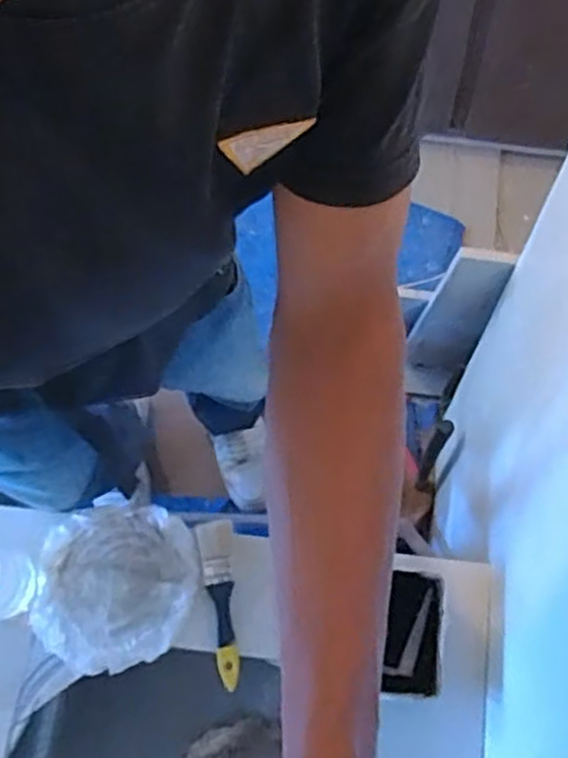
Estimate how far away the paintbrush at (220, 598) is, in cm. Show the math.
Edge pixels: (212, 520), (234, 691)
Actual span across the view ≈ 20.4 cm
Span in the image = √((234 − 212)² + (691 − 520)²) = 172 px
Focal length ≈ 740 px
Depth = focal length × actual span / span in the image = 740 × 20.4 / 172 = 87.8 cm
